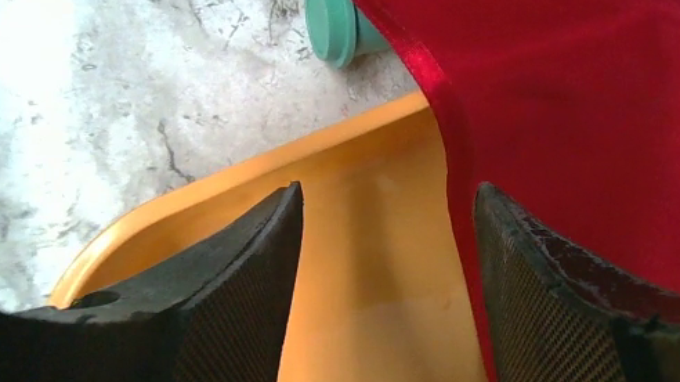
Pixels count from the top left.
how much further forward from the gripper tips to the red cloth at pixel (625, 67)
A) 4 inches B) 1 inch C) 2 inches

C) 2 inches

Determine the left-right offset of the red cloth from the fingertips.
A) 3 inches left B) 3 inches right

B) 3 inches right

